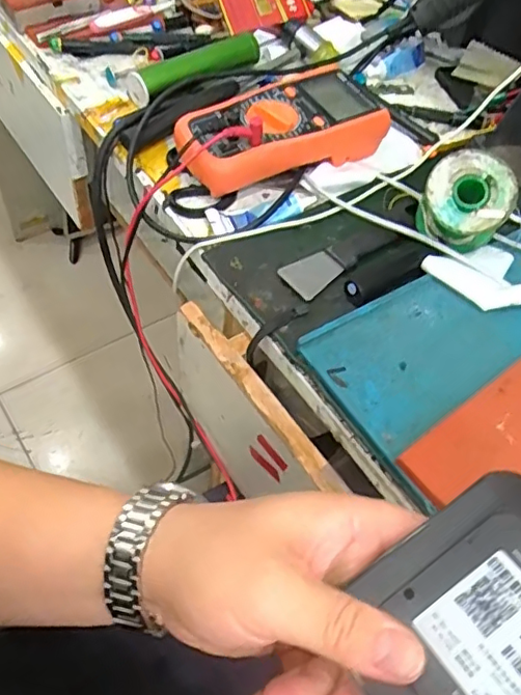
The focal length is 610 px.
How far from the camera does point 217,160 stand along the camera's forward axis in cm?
49.2

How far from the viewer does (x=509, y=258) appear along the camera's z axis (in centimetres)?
48.6

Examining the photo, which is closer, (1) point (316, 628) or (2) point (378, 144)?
(1) point (316, 628)

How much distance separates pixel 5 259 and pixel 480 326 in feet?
4.360

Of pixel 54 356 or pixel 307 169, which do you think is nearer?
pixel 307 169

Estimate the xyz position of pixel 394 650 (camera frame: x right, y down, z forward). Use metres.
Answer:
(0.049, 0.111, 0.223)

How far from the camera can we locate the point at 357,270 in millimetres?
475

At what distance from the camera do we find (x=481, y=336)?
444 millimetres

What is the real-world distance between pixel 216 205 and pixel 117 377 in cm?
87.1

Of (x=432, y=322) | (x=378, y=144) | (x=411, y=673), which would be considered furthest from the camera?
(x=378, y=144)

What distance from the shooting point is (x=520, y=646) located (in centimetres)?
22.7

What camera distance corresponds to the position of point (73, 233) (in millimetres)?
1458

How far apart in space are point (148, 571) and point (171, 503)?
0.033m

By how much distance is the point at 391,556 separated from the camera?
26.0cm

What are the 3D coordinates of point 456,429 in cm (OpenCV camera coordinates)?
(12.5, 5.3, 39.0)

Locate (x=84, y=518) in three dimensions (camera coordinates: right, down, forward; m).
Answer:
(-0.084, 0.082, 0.291)

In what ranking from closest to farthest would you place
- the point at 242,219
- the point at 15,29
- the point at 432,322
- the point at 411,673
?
the point at 411,673
the point at 432,322
the point at 242,219
the point at 15,29

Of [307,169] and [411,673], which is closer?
[411,673]

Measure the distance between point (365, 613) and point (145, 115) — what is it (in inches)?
18.31

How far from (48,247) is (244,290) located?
1213 millimetres

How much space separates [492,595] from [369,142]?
427mm

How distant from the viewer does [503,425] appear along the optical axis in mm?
395

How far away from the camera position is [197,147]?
48.1 cm
